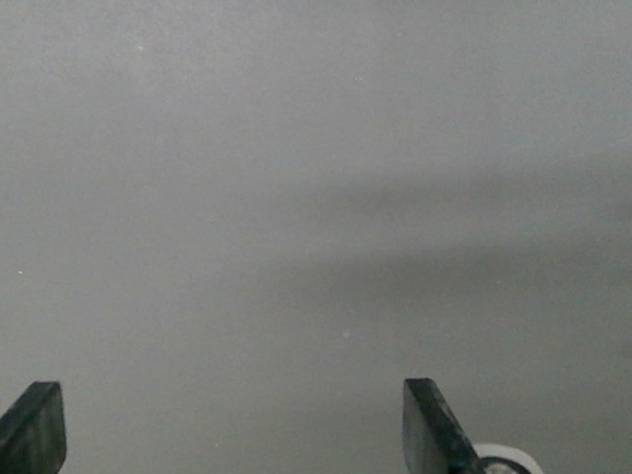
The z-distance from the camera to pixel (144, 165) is 21 inches.
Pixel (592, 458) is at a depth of 25 inches.
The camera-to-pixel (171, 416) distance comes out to 24 inches.
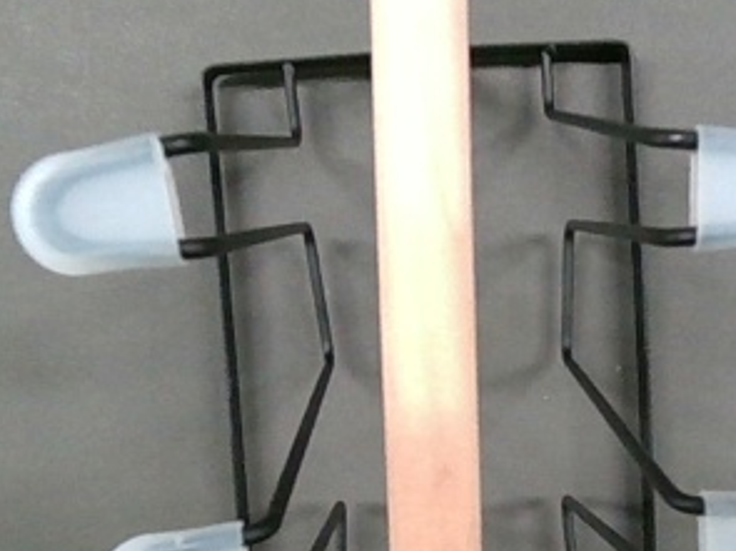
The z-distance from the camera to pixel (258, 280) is 12 inches.
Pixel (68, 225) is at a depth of 6 inches.
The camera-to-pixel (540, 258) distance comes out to 12 inches.
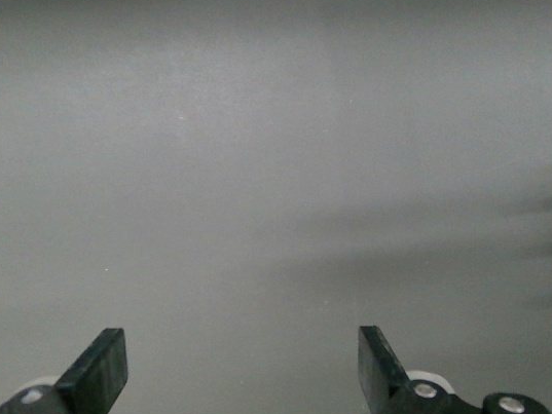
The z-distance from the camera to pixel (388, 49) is 21 inches.
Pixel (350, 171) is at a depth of 22 inches.
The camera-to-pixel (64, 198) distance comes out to 22 inches.
